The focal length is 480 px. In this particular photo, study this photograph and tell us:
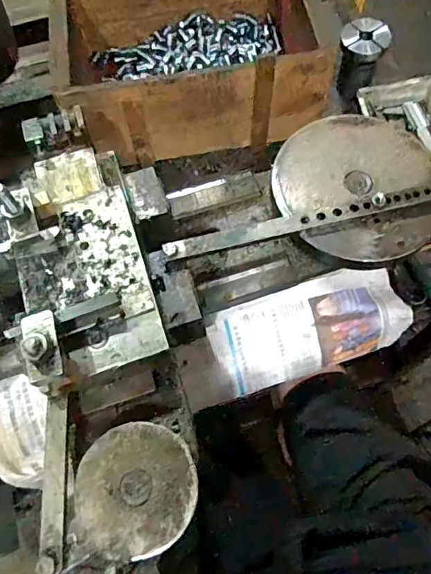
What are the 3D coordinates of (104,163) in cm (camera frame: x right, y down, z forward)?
(-12.9, -14.4, 55.7)

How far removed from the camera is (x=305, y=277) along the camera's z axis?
1.772 ft

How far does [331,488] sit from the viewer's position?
22.79 inches

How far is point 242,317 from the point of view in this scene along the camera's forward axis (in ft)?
1.936

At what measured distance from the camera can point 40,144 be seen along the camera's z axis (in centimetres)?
53.5

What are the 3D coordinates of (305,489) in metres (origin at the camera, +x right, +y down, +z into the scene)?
(0.107, 0.239, 0.581)

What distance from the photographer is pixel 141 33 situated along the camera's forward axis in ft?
2.466

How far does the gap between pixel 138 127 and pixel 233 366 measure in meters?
0.337

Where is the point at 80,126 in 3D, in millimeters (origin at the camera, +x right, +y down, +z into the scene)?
(-151, -180, 536)

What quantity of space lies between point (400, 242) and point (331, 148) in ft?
0.444

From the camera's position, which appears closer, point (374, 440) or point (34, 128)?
point (34, 128)

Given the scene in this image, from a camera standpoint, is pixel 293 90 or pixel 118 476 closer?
pixel 118 476

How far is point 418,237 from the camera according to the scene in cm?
50.9

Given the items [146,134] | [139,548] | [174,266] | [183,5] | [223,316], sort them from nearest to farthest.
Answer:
[139,548]
[174,266]
[223,316]
[146,134]
[183,5]

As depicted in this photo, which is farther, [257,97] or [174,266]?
[257,97]

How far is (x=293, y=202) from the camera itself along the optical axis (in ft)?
1.717

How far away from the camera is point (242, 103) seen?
2.106 feet

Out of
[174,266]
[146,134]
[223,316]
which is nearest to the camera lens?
[174,266]

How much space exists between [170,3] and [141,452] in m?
0.666

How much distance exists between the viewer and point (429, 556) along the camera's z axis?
504 mm

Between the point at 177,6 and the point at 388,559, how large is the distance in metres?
0.792

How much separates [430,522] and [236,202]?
0.409 m

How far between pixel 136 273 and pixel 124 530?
21.0cm
